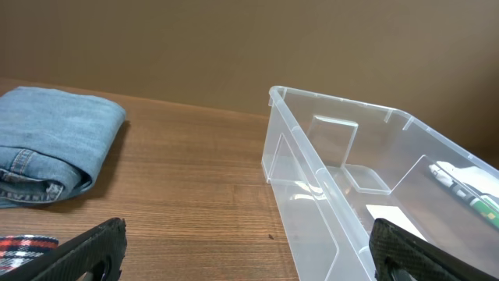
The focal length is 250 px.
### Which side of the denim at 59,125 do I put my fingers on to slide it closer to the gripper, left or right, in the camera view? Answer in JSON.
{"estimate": "left"}

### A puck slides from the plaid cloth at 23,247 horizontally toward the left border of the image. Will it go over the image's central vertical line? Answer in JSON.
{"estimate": "no"}

